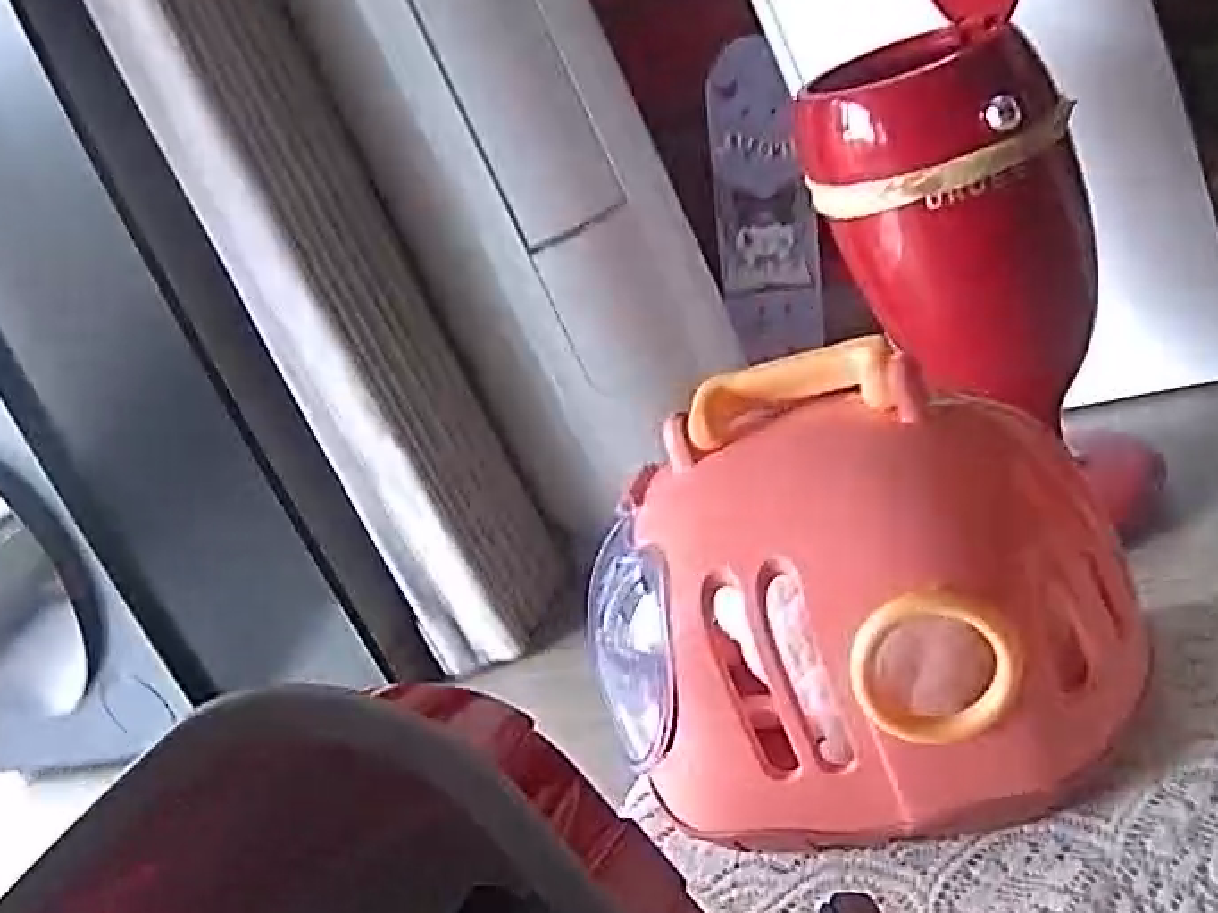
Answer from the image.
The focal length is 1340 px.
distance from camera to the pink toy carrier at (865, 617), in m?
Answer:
0.454 m.
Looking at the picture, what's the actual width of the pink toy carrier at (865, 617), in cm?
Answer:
20.3 cm.
